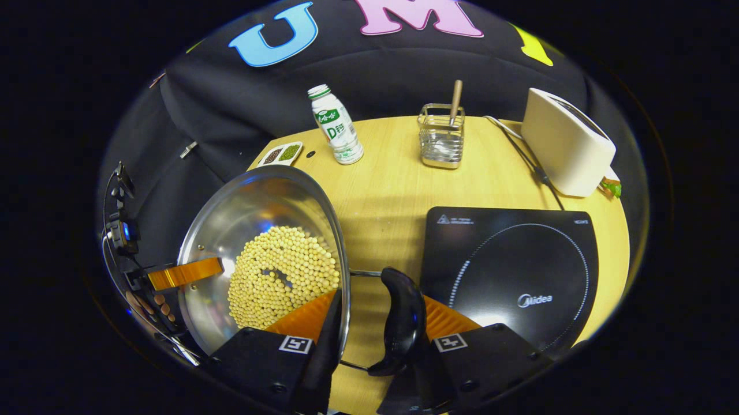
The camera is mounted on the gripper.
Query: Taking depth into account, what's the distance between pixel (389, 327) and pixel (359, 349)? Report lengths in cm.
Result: ~17.2cm
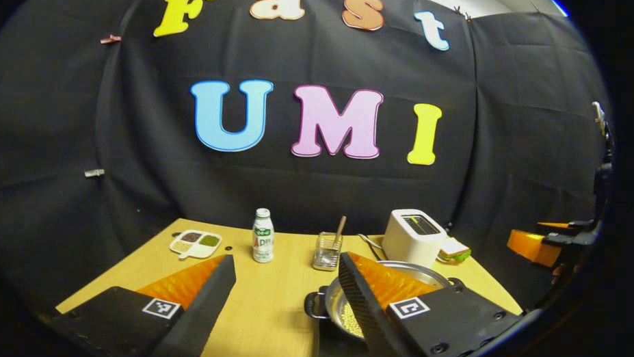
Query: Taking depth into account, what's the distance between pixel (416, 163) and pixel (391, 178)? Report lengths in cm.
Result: ~14.0cm
